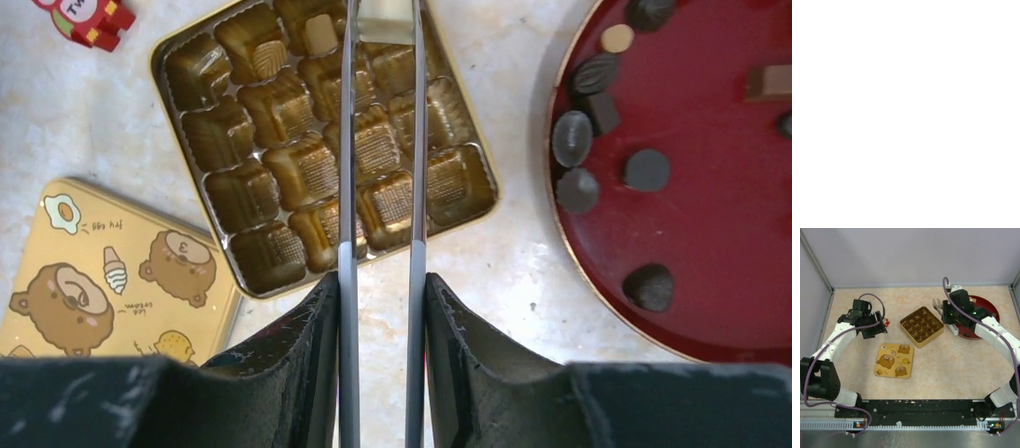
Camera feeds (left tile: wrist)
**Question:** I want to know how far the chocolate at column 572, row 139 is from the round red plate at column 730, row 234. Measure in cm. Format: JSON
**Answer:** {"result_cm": 13.2}

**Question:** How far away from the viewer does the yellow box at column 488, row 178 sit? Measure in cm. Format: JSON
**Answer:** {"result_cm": 25.5}

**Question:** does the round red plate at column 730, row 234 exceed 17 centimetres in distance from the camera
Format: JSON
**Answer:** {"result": true}

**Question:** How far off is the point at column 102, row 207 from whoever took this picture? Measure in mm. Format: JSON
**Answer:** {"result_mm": 317}

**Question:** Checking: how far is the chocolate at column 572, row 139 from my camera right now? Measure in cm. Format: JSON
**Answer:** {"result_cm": 26.6}

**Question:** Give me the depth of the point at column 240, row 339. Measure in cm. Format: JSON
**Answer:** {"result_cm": 32.9}

